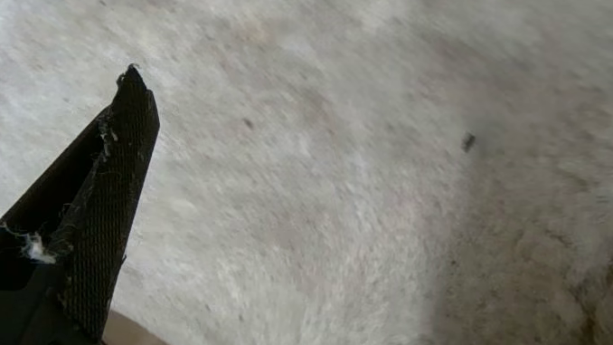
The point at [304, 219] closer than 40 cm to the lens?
Yes
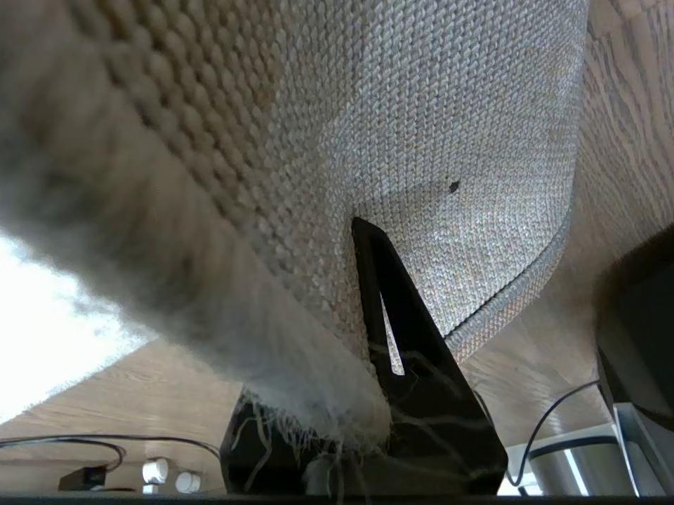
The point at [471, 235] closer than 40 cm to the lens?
Yes
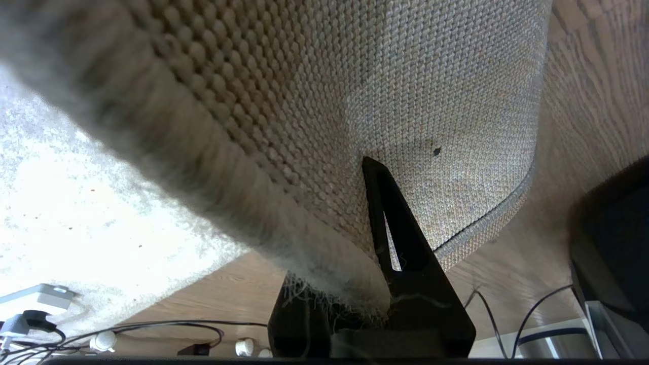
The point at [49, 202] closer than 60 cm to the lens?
Yes
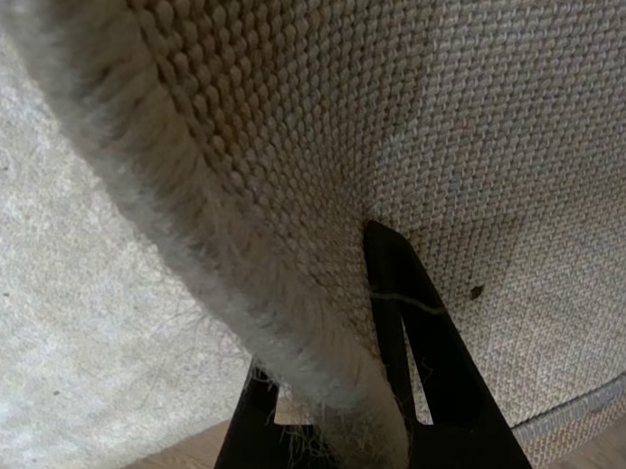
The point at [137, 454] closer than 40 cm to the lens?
No
